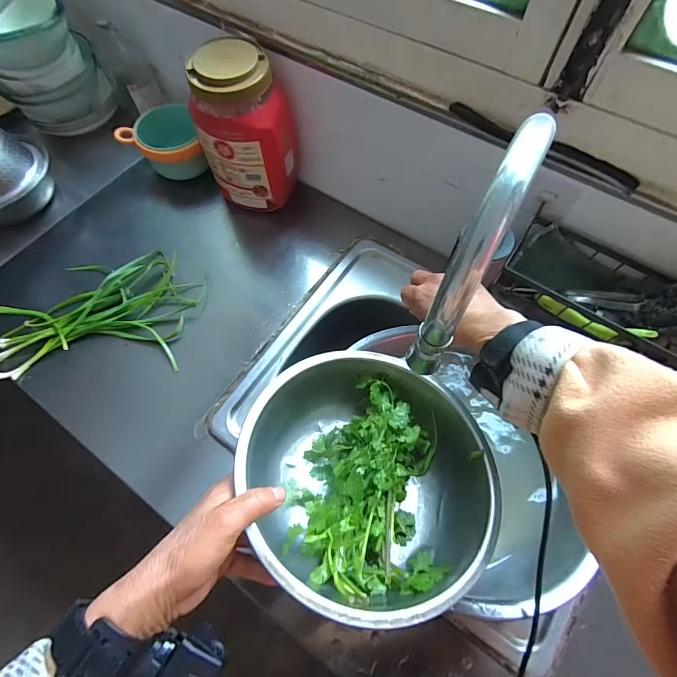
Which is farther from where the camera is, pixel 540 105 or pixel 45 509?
pixel 45 509

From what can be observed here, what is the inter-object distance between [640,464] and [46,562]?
1.711m

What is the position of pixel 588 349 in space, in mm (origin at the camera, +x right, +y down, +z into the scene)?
(182, 8, 276)

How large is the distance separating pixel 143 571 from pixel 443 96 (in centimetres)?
56.5

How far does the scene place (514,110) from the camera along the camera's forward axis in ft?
1.403

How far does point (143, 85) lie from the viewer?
717mm

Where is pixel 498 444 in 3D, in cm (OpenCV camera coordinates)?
(20.8, 13.7, 49.1)

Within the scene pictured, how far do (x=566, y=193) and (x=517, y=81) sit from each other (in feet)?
0.445

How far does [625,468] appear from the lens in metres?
0.225

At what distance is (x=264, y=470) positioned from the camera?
0.343 m

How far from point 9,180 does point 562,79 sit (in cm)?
81.9

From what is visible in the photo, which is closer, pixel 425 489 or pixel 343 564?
pixel 343 564

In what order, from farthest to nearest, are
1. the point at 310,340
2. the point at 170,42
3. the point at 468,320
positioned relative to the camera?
1. the point at 170,42
2. the point at 310,340
3. the point at 468,320

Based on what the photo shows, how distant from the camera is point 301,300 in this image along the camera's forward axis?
60.1 centimetres

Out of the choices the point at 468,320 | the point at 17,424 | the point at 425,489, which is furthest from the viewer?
the point at 17,424

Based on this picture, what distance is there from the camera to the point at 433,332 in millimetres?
262

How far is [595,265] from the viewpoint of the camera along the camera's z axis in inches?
18.53

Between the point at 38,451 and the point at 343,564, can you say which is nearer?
the point at 343,564

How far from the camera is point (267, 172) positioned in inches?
23.40

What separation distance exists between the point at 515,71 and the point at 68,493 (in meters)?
1.699

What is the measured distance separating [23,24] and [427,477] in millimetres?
905

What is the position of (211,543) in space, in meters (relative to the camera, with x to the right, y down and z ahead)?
(-0.084, 0.135, 0.250)

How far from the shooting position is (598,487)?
23.0cm
